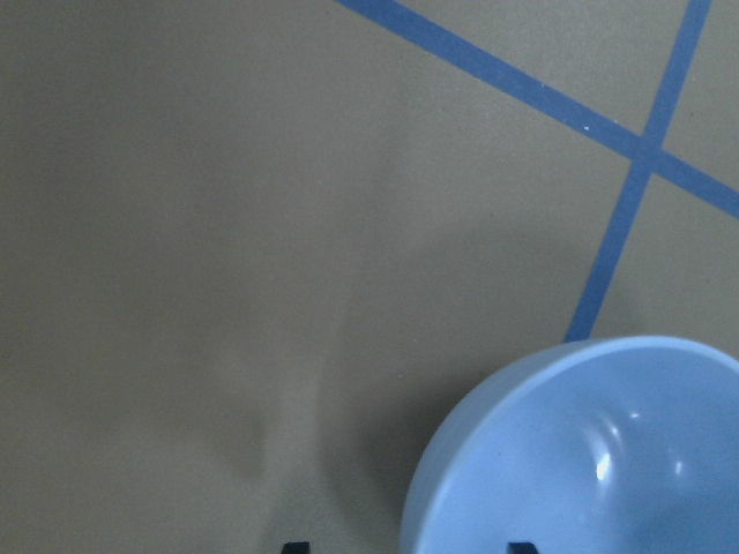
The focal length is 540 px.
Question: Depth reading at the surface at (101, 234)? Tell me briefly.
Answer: Depth: 16.6 cm.

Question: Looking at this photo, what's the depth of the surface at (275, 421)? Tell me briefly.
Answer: Approximately 18.1 cm.

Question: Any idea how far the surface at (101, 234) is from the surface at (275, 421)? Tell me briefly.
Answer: The distance is about 8.2 cm.

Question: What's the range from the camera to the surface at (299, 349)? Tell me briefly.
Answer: About 18.2 cm from the camera.

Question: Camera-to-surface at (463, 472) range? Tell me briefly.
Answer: Around 18.6 cm.

